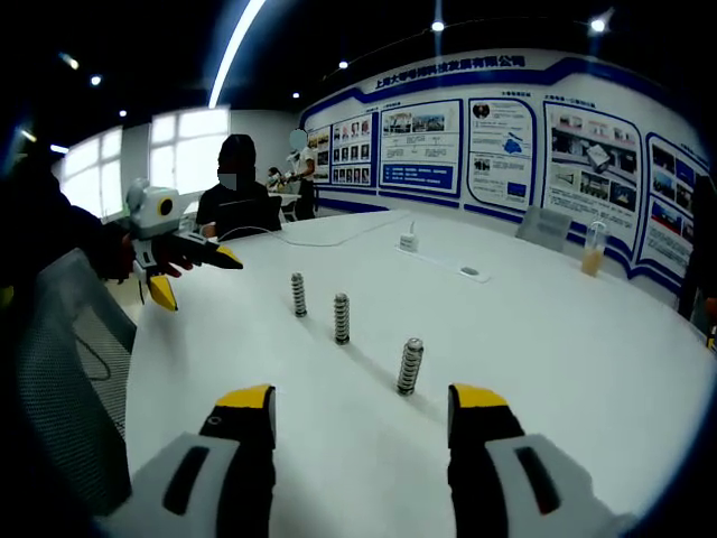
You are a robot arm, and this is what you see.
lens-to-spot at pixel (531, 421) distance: 5.6 inches
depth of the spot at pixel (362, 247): 23.4 inches
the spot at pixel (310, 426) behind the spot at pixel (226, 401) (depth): 3.1 inches
